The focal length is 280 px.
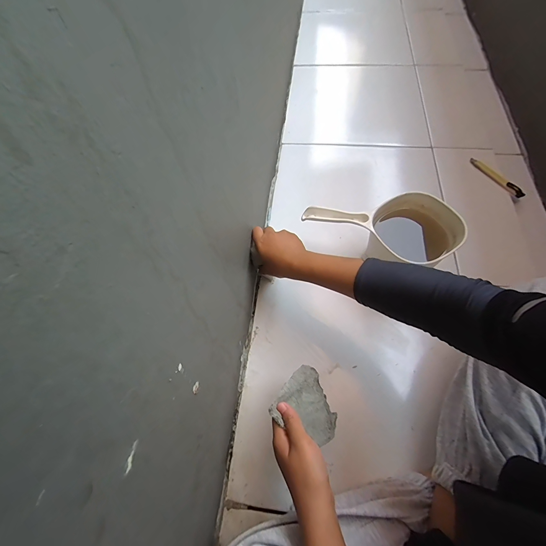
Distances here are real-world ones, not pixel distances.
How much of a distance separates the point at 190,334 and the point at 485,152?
0.848 metres

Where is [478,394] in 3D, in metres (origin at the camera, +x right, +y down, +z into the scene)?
(0.260, 0.153, 0.359)

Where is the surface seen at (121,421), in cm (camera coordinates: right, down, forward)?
(-8.7, 8.6, 16.4)

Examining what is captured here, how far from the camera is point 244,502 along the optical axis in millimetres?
418

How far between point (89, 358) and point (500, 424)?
42.3 cm

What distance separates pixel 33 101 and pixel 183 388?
0.745 feet

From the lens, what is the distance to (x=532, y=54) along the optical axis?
86.5 centimetres

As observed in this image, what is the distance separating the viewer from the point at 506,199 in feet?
2.147

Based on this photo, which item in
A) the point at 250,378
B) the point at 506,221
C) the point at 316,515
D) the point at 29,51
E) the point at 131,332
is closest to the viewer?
the point at 29,51

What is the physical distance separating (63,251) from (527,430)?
460mm

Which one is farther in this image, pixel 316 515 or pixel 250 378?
pixel 250 378

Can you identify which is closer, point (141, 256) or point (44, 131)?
point (44, 131)

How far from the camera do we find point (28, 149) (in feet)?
0.332

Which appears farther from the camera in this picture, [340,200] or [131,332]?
[340,200]

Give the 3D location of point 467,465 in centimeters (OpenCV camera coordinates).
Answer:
(23.2, 23.0, 34.0)

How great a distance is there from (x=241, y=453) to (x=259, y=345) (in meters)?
0.172

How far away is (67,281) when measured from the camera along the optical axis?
0.398 feet

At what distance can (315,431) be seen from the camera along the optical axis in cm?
37.4

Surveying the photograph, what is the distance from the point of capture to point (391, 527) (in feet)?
1.063

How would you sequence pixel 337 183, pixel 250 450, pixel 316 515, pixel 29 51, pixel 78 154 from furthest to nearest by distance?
pixel 337 183 → pixel 250 450 → pixel 316 515 → pixel 78 154 → pixel 29 51

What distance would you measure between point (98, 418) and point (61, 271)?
7.9 centimetres

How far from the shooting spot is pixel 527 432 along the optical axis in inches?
12.49

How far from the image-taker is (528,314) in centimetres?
23.1
